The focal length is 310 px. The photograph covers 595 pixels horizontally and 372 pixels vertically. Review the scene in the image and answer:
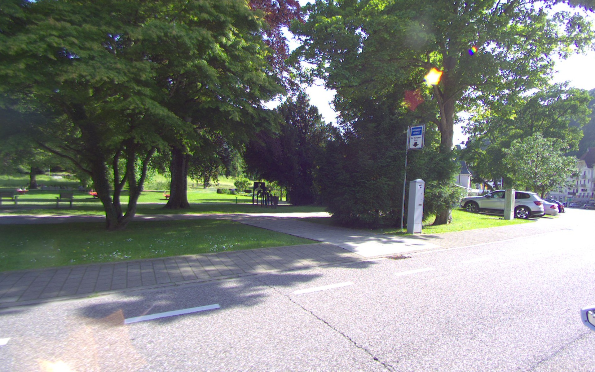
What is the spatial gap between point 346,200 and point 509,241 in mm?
5170

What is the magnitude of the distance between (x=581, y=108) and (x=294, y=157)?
151ft

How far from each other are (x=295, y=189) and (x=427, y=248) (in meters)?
24.3

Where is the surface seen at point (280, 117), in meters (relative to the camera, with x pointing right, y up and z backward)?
(-0.62, 2.21, -9.95)

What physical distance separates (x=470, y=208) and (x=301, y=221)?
13863mm

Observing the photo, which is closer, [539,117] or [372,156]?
[372,156]

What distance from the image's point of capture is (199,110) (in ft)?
29.2

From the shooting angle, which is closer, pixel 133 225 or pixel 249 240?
pixel 249 240

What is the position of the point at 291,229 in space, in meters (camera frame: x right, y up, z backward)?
(-0.29, -1.32, -10.25)

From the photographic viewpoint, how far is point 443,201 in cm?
1241

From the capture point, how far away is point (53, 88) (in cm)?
587

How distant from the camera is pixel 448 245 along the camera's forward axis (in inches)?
328

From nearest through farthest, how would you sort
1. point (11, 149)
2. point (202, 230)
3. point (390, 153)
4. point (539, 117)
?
1. point (11, 149)
2. point (202, 230)
3. point (390, 153)
4. point (539, 117)

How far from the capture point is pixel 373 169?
10763mm

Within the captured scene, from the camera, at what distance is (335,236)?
28.6 feet

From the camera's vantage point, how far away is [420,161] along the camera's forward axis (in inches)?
430

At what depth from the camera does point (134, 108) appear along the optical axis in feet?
24.6

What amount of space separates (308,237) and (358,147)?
4.18 metres

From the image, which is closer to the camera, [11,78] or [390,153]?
[11,78]

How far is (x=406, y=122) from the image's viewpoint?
35.2 ft

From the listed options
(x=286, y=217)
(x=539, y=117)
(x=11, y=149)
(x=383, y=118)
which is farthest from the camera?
(x=539, y=117)

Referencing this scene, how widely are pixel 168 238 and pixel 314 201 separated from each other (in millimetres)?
23976

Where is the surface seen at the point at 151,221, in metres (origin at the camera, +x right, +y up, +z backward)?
(-5.95, -1.29, -12.23)
